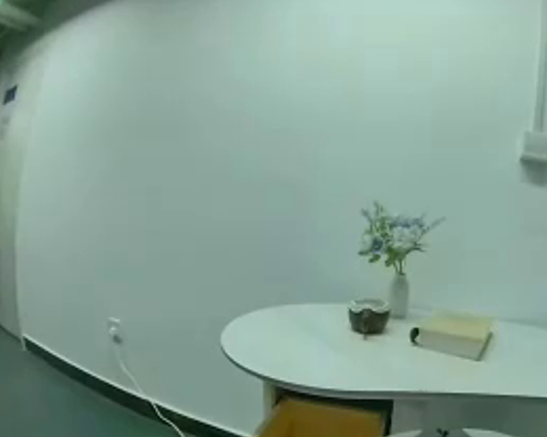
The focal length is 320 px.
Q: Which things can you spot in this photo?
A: There is a white table with an open drawer, a vase of flowers, a small dark bowl-like container, a thick book-like object, and a wall outlet with a white cord.
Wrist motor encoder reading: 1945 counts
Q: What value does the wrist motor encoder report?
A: The wrist motor encoder reports 1945 counts.
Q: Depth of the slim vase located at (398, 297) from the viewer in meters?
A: I'd estimate 0.825 meters.
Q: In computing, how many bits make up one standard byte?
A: One standard byte is made up of eight bits.
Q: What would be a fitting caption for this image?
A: A quiet corner with flowers on a white table.
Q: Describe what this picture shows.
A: A white table with a rounded end stands against a pale wall, holding a few small items, while a white cord runs from a wall outlet down to the floor.
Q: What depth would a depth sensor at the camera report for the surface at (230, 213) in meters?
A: 1.310 meters from the camera.
